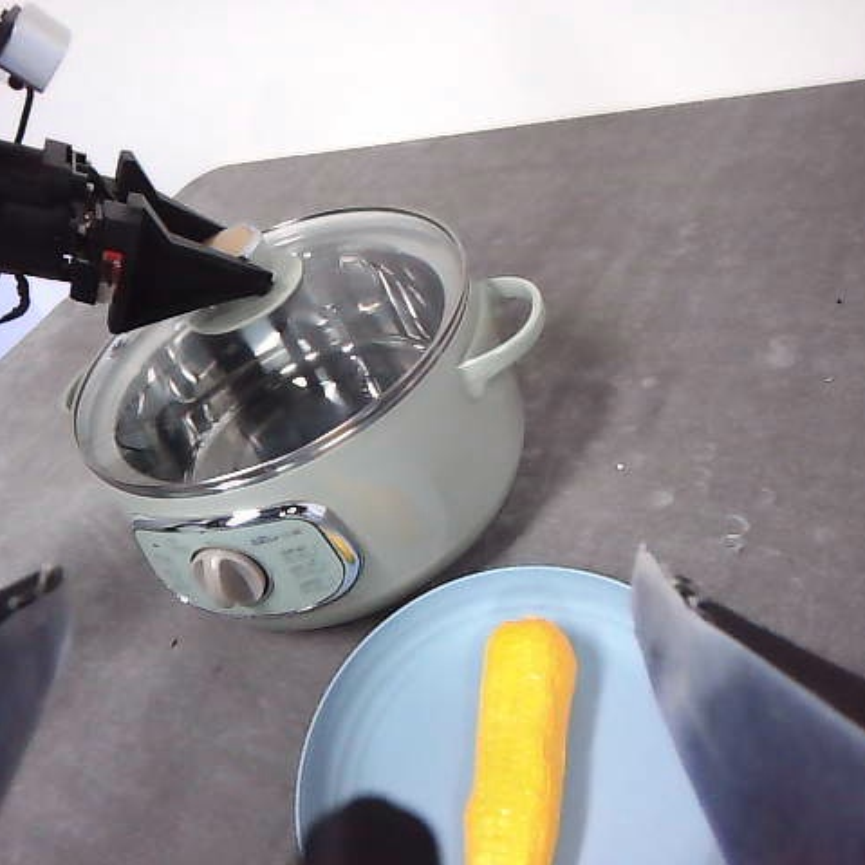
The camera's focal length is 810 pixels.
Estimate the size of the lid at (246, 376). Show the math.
True span ~ 22.7 cm
Edge pixels: (102, 478), (451, 233)
Apparent span = sqrt((451 - 102)**2 + (478 - 233)**2) = 426 px
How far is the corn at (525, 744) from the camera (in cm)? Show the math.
True span ~ 3.8 cm
Edge pixels: (476, 739), (566, 749)
Apparent span = sqrt((566 - 476)**2 + (749 - 739)**2) = 91 px
Distance = focal length * true span / apparent span = 810 * 3.8 / 91 = 33.8 cm
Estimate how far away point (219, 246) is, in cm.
42.7
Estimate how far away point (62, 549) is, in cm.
61.1
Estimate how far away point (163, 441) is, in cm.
49.7
